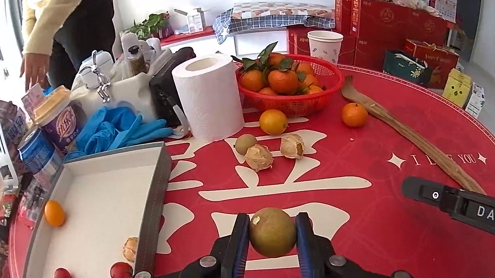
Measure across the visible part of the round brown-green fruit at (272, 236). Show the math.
Real size ≈ 2.7 cm
Opposite edges: (272, 207), (273, 258)
Apparent size = √((273 − 272)² + (258 − 207)²) = 51 px
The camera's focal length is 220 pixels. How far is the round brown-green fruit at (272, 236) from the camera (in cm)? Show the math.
Distance = focal length × real size / apparent size = 220 × 2.7 / 51 = 11.6 cm
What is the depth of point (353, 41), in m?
1.197
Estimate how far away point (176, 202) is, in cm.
22.5
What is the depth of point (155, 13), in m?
1.365
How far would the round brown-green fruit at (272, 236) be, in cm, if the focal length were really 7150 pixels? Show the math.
Distance = focal length × real size / apparent size = 7150 × 2.7 / 51 = 378.5 cm
